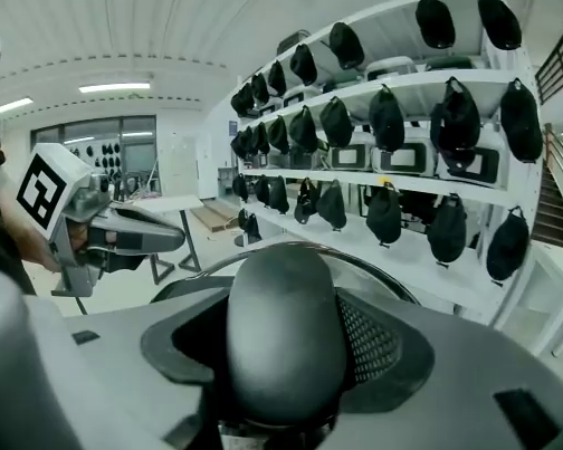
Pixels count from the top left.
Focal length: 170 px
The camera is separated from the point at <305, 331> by 0.08 meters.
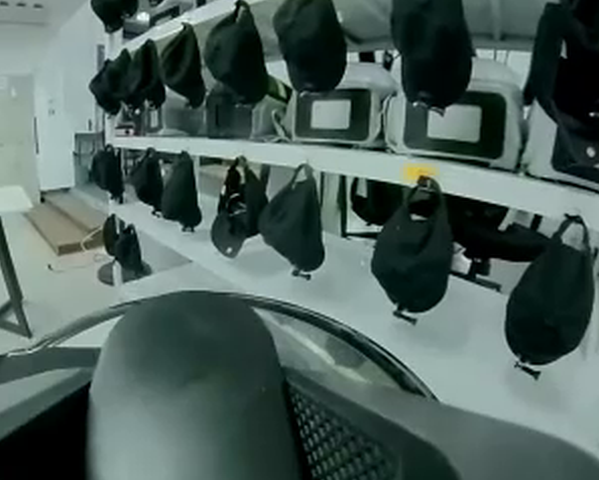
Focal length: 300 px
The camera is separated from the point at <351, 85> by 0.80 meters.
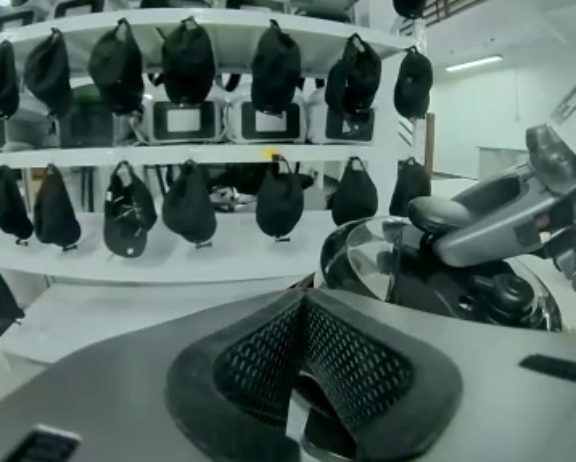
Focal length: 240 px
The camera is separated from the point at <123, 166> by 0.63 meters.
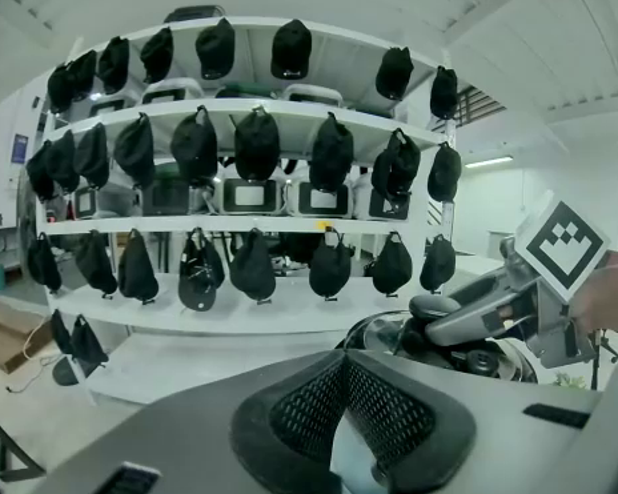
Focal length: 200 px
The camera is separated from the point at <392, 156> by 0.66 meters.
